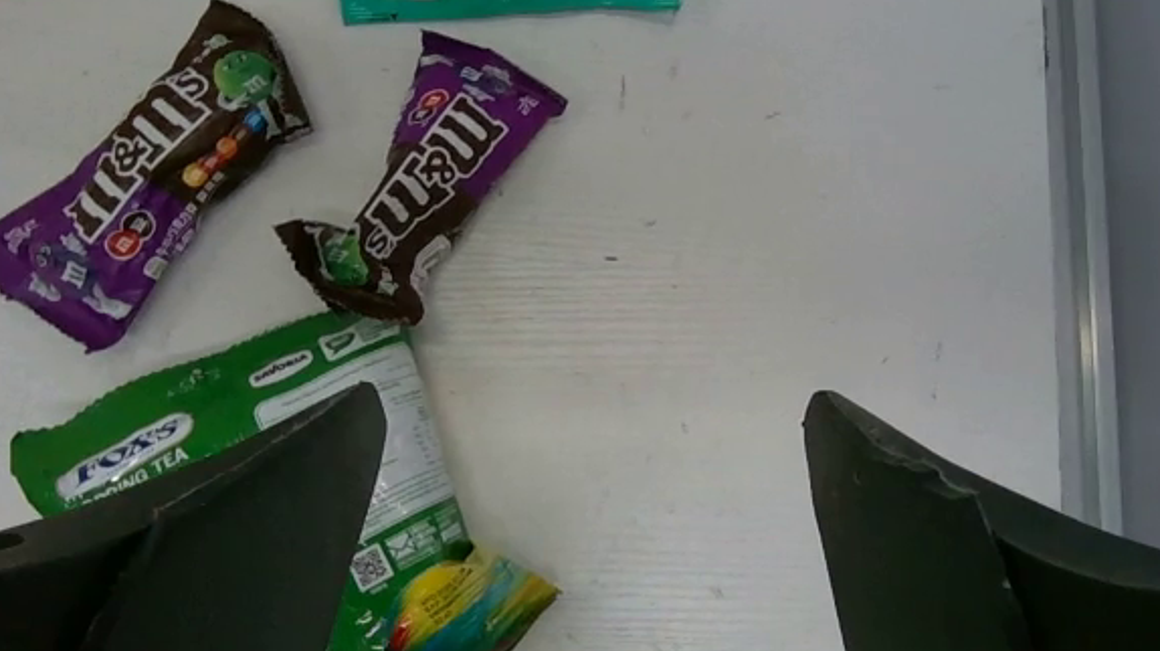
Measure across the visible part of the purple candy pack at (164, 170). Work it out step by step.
True span ≈ 12.7 cm
Edge pixels: (29, 305), (282, 55)
Span in pixels = √((282 − 29)² + (305 − 55)²) = 356 px
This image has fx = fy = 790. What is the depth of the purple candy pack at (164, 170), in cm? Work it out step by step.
Depth = focal length × true span / span in pixels = 790 × 12.7 / 356 = 28.2 cm
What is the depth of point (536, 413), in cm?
31.3
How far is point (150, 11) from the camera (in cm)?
31.2
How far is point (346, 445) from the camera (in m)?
0.133
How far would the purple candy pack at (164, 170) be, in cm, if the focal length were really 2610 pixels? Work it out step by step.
Depth = focal length × true span / span in pixels = 2610 × 12.7 / 356 = 93.1 cm
